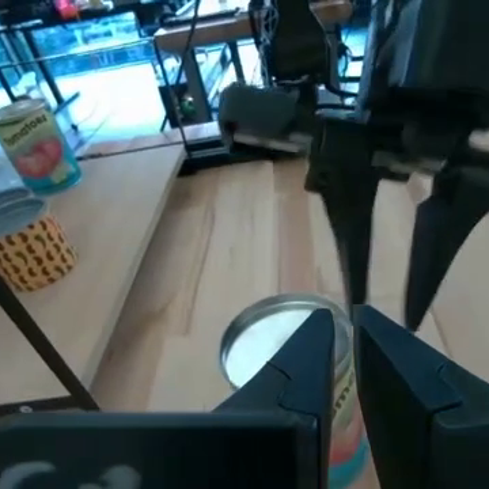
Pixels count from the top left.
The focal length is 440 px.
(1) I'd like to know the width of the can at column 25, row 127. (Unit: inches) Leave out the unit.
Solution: 2.7
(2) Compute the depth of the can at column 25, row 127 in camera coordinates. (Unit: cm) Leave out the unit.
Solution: 50.2
